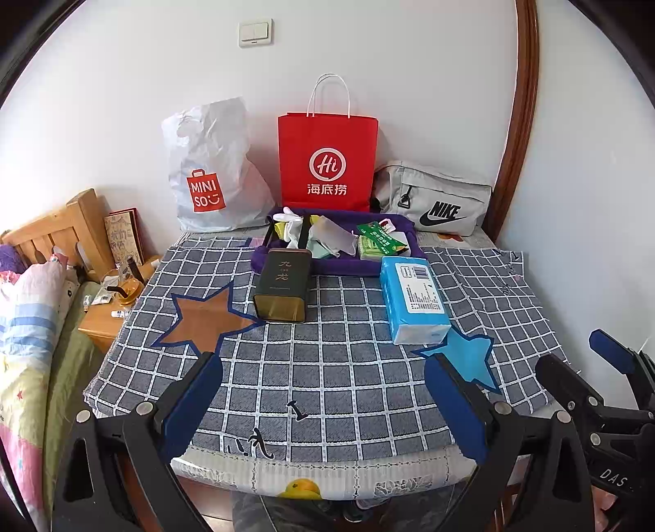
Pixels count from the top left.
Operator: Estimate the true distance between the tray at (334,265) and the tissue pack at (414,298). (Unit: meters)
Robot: 0.165 m
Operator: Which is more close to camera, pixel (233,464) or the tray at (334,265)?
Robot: pixel (233,464)
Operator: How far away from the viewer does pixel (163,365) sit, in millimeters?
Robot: 319 mm
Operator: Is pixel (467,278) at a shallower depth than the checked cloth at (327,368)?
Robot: no
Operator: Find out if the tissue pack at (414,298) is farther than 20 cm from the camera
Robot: yes
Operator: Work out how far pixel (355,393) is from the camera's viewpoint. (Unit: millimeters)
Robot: 320 mm
